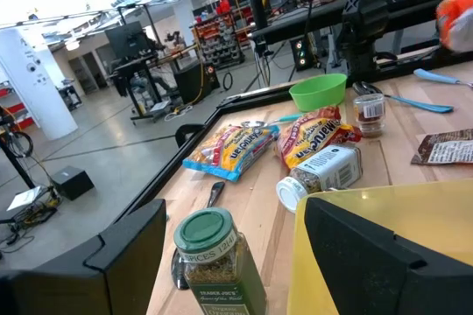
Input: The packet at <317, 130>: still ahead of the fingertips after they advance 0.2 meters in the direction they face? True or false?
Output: True.
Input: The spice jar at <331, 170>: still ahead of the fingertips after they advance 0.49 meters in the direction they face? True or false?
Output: False.
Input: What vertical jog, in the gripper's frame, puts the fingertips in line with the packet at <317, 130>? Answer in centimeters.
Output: 3.9 down
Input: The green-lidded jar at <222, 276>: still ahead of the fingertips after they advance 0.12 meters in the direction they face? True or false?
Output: False.
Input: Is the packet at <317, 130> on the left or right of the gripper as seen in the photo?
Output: right
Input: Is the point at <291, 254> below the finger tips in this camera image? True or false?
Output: True.
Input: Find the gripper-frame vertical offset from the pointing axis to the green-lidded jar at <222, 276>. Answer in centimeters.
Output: 9.1 down
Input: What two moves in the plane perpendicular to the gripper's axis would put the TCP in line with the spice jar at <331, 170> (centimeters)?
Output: 12.9 right and 6.7 down
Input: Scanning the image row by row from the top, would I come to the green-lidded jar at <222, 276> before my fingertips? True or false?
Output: False.
